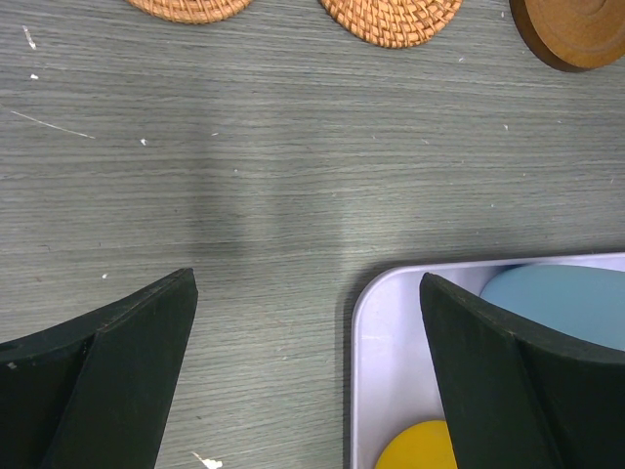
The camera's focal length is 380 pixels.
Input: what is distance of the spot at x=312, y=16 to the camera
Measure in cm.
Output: approx. 21.2 cm
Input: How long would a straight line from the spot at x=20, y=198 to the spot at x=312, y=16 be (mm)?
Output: approx. 179 mm
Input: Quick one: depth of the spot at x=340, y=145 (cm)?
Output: approx. 22.4 cm
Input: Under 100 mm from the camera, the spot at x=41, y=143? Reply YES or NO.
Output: NO
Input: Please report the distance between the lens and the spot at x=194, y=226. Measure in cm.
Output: approx. 20.8 cm
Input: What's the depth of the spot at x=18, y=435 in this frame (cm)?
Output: approx. 6.2 cm
